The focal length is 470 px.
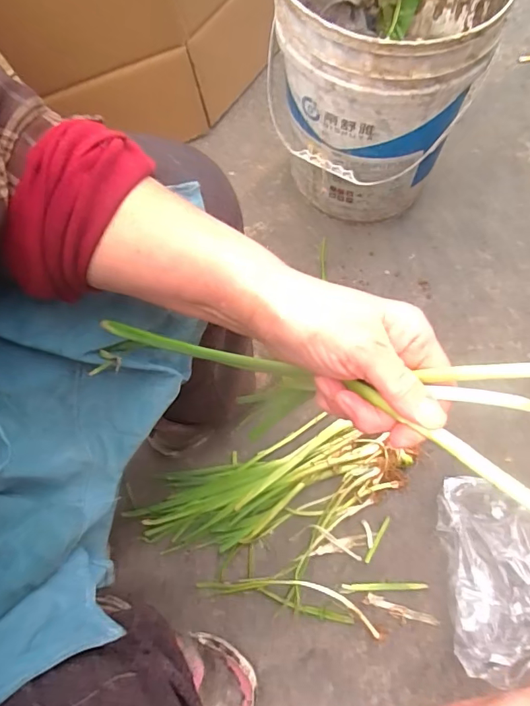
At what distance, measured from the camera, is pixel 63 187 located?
0.259m

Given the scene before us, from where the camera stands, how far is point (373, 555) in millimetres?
687

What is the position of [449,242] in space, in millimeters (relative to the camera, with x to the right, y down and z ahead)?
(339, -203, 825)

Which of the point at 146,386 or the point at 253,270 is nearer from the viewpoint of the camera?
the point at 253,270

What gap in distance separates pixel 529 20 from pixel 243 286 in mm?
1225

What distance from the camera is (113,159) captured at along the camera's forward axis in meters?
0.273

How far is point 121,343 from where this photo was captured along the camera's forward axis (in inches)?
14.43

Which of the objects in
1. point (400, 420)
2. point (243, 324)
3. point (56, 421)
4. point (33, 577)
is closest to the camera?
point (400, 420)

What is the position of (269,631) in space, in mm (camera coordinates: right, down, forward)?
(9, 382, 658)

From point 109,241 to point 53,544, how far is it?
0.225 metres

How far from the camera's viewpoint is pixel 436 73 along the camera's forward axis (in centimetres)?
53.8

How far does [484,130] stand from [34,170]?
3.070 feet

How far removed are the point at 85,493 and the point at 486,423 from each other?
59.7 centimetres

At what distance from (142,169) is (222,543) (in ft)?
1.839

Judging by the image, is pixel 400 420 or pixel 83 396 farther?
pixel 83 396

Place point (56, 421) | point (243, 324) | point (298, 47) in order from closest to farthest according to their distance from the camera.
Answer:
point (243, 324) → point (56, 421) → point (298, 47)

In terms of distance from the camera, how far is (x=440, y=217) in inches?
32.80

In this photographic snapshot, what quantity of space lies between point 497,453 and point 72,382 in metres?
0.624

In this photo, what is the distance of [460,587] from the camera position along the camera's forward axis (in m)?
0.601

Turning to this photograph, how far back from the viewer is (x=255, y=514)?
0.690 metres

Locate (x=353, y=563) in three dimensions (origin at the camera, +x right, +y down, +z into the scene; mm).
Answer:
(130, 304, 683)

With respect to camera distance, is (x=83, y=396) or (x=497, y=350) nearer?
(x=83, y=396)

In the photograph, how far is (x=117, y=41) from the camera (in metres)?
0.782
